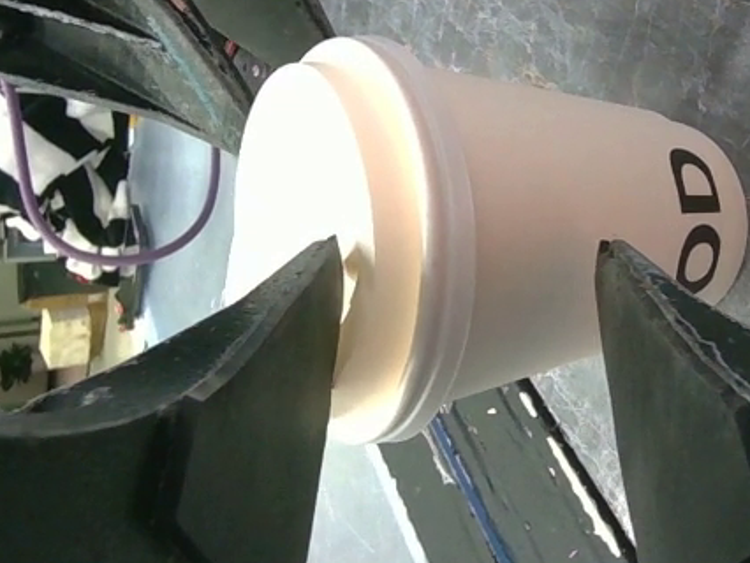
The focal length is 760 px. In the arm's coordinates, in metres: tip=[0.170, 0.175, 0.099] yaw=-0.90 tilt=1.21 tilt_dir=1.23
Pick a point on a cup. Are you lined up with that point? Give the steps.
Cup: at (469, 176)
Where the gripper would land if lowered vertically: (470, 255)
Offset right in the picture ≈ 0.004 m
Offset up in the picture ≈ 0.015 m
Picture right, in the arm's axes = (cos(yaw), sin(yaw)) = (cos(-0.90), sin(-0.90)) = (0.622, -0.783)
Picture up, in the arm's axes = (-sin(yaw), cos(yaw)) = (0.783, 0.622)
Move = offset right × picture right + offset up × picture up = 0.004 × (0.622, -0.783) + 0.015 × (0.783, 0.622) = (0.014, 0.006) m
Goal = tip + move = (0.170, 0.175) + (0.014, 0.006) = (0.184, 0.181) m
Length of the move = √(0.014² + 0.006²) = 0.015 m
Lined up (within 0.02 m)? 0.015 < 0.02, so yes
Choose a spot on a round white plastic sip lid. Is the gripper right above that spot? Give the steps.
Round white plastic sip lid: at (349, 153)
Where the gripper would land if lowered vertically: (470, 255)
Offset right in the picture ≈ -0.006 m
Offset up in the picture ≈ 0.019 m
Picture right, in the arm's axes = (cos(yaw), sin(yaw)) = (cos(-0.90), sin(-0.90)) = (0.622, -0.783)
Picture up, in the arm's axes = (-sin(yaw), cos(yaw)) = (0.783, 0.622)
Move = offset right × picture right + offset up × picture up = -0.006 × (0.622, -0.783) + 0.019 × (0.783, 0.622) = (0.011, 0.017) m
Goal = tip + move = (0.170, 0.175) + (0.011, 0.017) = (0.181, 0.192) m
Length of the move = √(0.011² + 0.017²) = 0.02025 m
Lined up (within 0.02 m)? 0.02025 ≥ 0.02, so no
